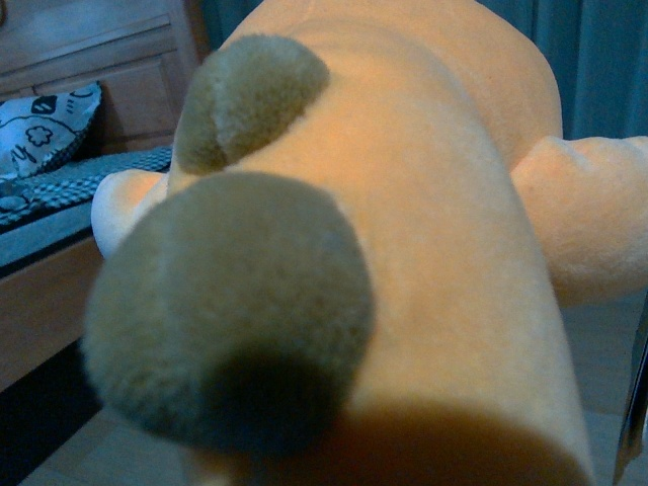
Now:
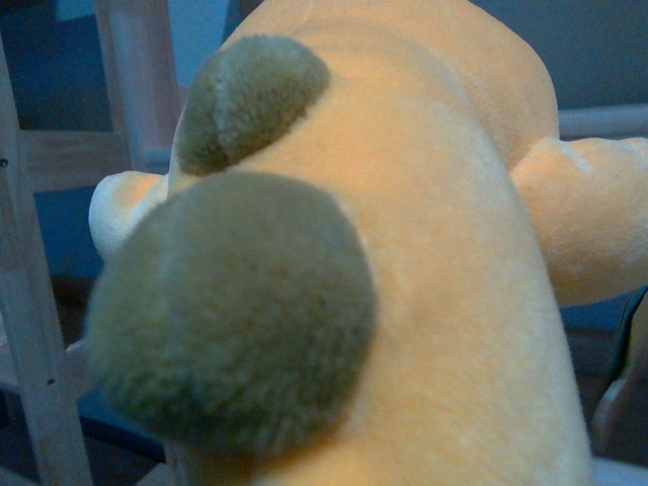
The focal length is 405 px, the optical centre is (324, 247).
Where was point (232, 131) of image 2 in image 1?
moved
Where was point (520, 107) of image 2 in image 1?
moved
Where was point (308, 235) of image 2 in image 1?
moved
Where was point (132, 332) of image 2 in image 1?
on the gripper
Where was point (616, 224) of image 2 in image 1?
moved
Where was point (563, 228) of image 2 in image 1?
moved
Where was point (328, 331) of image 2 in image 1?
moved
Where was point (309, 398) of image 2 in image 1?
moved
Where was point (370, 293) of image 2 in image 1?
moved
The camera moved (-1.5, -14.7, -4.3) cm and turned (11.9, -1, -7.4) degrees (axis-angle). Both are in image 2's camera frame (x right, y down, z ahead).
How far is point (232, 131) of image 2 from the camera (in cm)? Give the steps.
Same point in image 1: it moved, so can't triangulate
Depth by eye ~ 6.5 cm
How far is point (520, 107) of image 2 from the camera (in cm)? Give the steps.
Same point in image 1: it moved, so can't triangulate
Depth by eye ~ 11.1 cm
